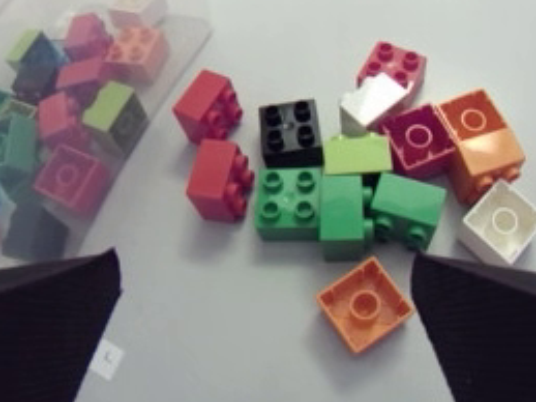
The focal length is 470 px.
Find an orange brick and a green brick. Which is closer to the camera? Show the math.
Orange brick: pixel (363, 303), depth ≈ 19.9 cm
Green brick: pixel (290, 185), depth ≈ 22.9 cm
Comparison: 19.9 < 22.9
Answer: orange brick
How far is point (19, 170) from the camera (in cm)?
18.9
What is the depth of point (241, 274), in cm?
22.9
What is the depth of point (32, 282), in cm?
6.7
